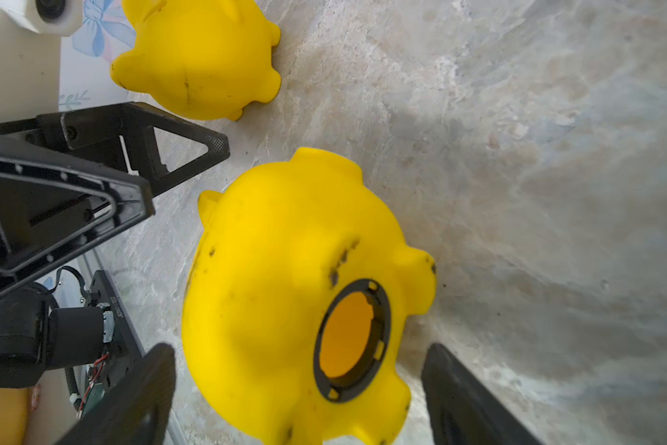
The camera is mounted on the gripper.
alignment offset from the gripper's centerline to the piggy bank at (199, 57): Left 7.7cm, up 5.6cm
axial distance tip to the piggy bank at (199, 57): 18.4cm
